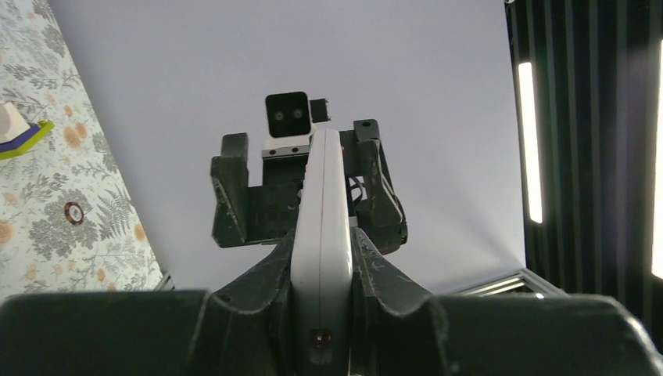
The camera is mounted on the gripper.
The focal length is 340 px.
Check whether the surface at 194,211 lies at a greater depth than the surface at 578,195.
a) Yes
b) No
b

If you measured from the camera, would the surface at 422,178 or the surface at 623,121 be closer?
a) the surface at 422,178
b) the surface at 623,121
a

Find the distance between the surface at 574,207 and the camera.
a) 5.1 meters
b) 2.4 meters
b

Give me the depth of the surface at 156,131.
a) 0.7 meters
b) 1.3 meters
a

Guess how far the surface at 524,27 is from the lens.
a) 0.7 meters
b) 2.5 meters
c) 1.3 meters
b

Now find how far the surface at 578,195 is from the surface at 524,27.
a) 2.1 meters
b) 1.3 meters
b

